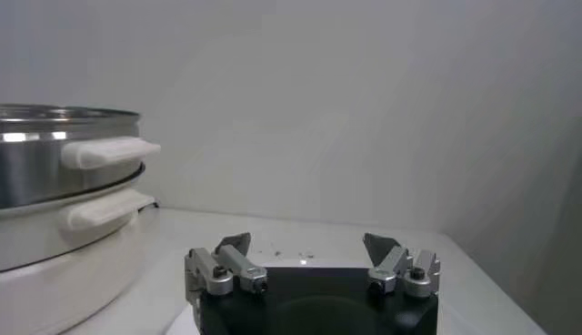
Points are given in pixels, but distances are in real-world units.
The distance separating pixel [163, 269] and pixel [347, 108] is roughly 0.42 m.
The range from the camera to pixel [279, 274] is 0.16 m.
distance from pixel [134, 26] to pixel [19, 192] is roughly 0.47 m
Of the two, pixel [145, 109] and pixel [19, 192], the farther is pixel [145, 109].
